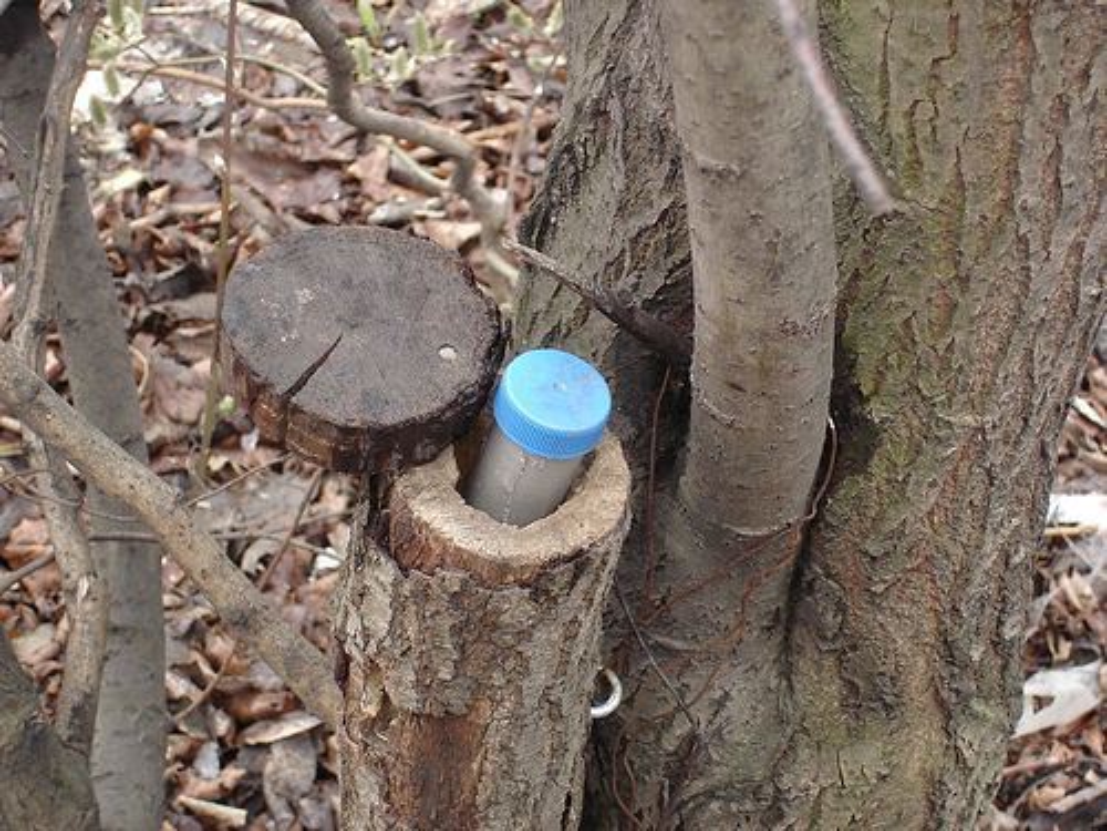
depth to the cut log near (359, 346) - 62.4cm
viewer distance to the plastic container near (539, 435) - 59.5cm
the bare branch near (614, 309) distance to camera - 66.8cm
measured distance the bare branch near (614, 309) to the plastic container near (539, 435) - 8.8cm
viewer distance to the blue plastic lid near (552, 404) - 60.1cm
